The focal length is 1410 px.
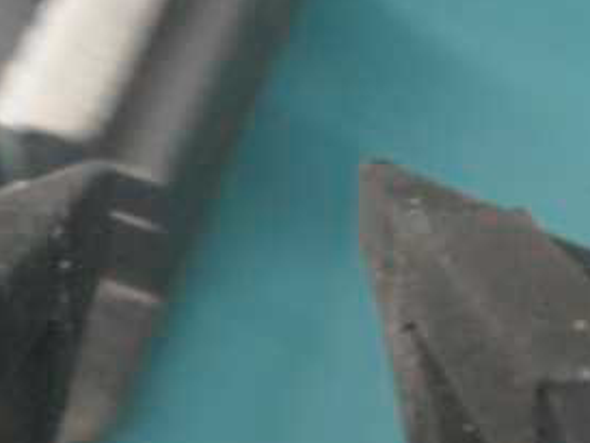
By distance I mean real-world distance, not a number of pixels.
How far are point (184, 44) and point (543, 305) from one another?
6.18 inches

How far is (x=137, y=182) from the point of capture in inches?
9.21

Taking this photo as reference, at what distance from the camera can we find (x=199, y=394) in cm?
26.1

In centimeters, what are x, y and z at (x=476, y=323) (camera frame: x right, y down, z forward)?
(1.3, 0.7, 10.1)

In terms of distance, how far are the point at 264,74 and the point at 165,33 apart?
0.051 metres

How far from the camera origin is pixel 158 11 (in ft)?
0.809

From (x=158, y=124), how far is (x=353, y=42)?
0.284 feet

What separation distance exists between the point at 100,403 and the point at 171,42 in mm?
65

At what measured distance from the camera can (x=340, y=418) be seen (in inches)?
10.27

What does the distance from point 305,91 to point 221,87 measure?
0.170 feet

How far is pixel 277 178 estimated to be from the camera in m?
0.290

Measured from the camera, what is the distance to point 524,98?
0.308 m

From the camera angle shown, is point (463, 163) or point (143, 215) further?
point (463, 163)

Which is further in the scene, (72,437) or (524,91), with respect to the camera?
(524,91)

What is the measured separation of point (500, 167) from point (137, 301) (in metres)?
0.085

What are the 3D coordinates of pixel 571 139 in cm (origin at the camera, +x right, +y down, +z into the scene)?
(5.9, -1.8, 30.3)

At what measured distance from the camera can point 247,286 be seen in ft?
0.902

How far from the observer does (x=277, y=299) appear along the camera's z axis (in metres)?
0.274

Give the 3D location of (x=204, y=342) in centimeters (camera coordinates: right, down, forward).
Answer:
(-1.7, 2.3, 26.7)

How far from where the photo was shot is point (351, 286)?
10.92 inches
